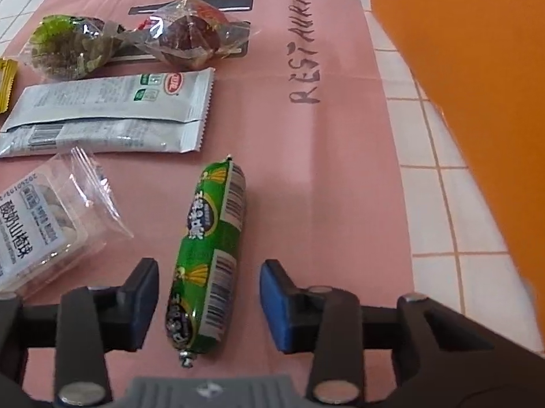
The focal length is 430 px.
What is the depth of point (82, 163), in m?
0.220
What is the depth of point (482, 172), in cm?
17.5
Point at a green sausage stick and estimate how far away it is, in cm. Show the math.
Location: (205, 265)
Endpoints: (178, 256), (236, 268)
Size in pixels = √((236 − 178)² + (268 − 256)²) = 59 px
Actual size ≈ 2.0 cm
Distance from the camera = focal length × actual size / size in pixels = 430 × 2.0 / 59 = 14.6 cm
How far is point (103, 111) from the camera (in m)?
0.244
